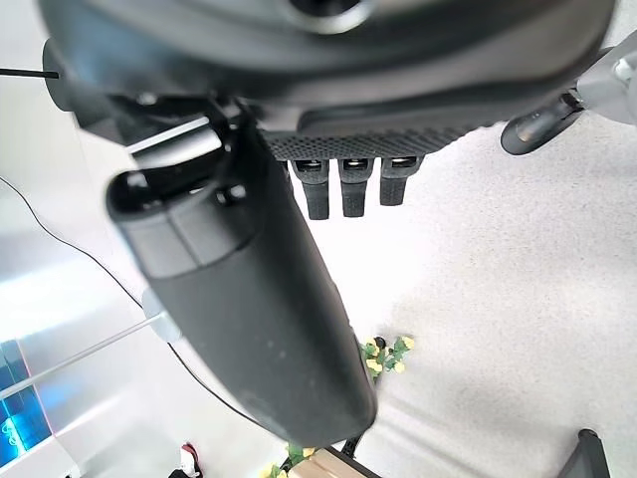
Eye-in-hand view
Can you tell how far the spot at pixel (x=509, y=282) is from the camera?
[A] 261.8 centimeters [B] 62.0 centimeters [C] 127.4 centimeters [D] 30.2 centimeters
B
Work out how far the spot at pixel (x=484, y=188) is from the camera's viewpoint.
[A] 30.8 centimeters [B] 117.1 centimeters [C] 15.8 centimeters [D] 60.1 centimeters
D
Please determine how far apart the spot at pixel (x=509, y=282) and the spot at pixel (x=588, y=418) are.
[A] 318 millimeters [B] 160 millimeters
A
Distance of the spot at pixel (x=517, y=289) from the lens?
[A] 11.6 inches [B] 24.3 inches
B
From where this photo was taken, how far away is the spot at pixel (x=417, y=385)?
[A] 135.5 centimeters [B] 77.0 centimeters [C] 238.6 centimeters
B
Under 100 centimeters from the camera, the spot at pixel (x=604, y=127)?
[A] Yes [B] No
A
